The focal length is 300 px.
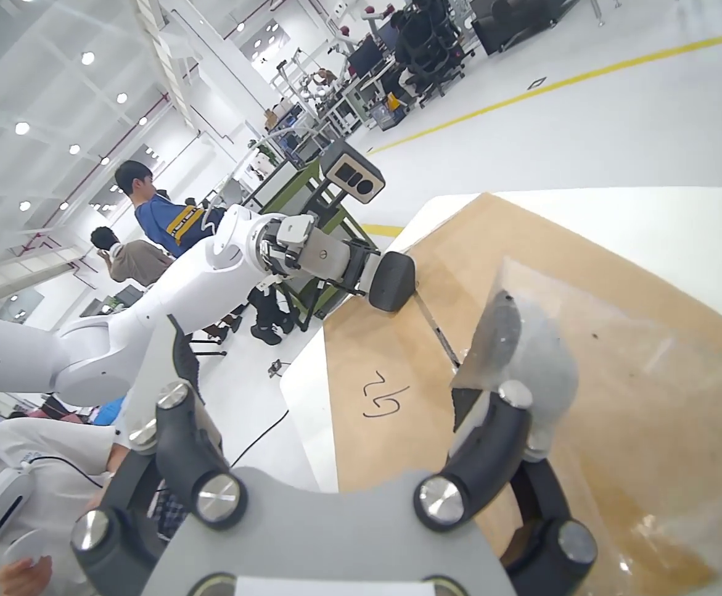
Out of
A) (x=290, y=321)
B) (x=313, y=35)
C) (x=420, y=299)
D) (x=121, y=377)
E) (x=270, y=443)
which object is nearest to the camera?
(x=420, y=299)

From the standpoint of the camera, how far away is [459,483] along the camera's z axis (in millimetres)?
62

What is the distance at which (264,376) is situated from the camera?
2014mm

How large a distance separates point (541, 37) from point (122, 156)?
6729 mm

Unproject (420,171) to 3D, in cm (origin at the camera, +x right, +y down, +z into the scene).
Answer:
(52.0, -114.0, 266.6)

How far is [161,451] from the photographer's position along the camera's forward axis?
0.213 feet

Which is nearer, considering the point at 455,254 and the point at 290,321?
the point at 455,254

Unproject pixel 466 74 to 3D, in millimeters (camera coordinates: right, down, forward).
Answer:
(1340, -2848, 3676)

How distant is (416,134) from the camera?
3.411 meters

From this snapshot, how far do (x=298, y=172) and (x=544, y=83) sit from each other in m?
1.995

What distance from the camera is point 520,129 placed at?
6.518 feet

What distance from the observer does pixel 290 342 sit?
206.6 centimetres

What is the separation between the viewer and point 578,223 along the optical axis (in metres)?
0.423

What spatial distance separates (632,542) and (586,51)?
3.107 meters

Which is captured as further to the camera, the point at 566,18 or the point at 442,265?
the point at 566,18

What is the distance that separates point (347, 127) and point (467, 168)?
3.930m

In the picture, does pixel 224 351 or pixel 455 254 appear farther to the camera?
pixel 224 351

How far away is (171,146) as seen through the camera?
536.2 centimetres

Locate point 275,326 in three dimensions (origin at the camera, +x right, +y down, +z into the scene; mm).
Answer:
(-637, 212, 2117)

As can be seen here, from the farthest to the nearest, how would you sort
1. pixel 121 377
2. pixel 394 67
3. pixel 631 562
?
pixel 394 67
pixel 121 377
pixel 631 562

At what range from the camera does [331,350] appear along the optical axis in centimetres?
34.1

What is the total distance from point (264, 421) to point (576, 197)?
1755 millimetres

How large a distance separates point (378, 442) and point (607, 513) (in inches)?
5.39
